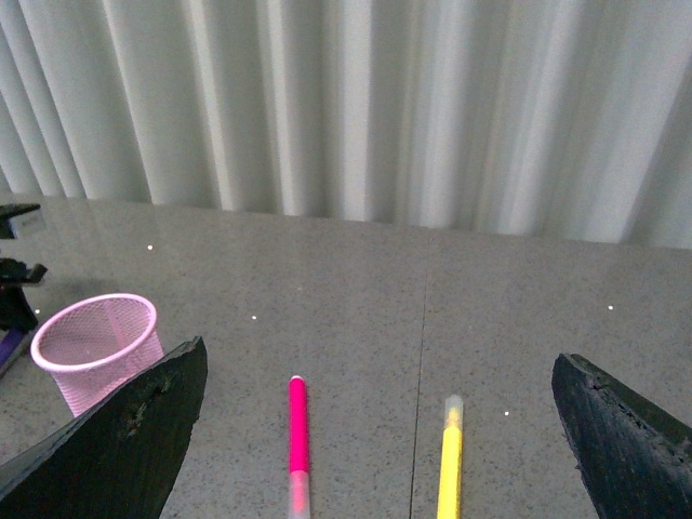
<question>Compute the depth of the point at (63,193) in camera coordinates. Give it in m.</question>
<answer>0.81 m</answer>
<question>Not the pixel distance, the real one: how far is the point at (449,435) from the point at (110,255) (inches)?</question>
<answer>20 in</answer>
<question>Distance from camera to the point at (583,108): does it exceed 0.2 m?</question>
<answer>Yes</answer>
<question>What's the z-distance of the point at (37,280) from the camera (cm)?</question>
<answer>43 cm</answer>
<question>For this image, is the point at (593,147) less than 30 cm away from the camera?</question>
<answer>No</answer>
